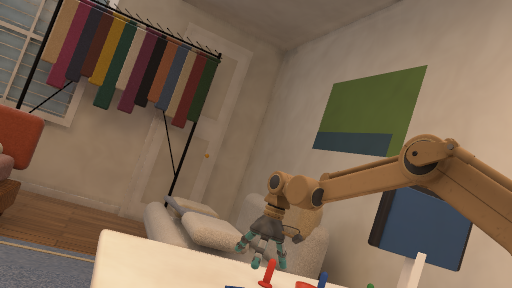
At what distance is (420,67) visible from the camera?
2.740 m

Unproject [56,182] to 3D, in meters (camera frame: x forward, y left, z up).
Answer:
(4.487, 2.490, -0.481)

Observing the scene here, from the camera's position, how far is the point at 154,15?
4.810 metres

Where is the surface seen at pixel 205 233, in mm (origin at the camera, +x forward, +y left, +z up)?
(2350, 330, -585)

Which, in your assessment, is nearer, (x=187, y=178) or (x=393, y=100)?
(x=393, y=100)

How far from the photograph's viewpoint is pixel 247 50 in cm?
513.9

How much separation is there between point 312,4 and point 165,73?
1.909m

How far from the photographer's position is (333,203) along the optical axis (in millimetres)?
3143

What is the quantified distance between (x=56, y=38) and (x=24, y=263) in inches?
102.54

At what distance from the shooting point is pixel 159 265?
1069 mm

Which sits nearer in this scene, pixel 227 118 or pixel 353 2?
pixel 353 2

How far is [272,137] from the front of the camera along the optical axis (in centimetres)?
485.5

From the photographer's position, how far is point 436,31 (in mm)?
2717

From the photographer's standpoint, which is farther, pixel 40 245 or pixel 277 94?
pixel 277 94

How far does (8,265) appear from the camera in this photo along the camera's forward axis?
229.3 centimetres

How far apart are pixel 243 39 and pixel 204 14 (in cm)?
65.0

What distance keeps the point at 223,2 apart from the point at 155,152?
2.119 meters

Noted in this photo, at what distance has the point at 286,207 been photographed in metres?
1.026

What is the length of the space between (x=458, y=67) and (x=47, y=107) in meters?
4.318

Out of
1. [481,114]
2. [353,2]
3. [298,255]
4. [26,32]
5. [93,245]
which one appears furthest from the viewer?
[26,32]

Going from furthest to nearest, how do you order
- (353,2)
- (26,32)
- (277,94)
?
(277,94), (26,32), (353,2)

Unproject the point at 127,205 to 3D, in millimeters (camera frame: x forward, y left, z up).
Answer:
(4656, 1665, -797)

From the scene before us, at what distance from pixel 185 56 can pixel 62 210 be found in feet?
7.499
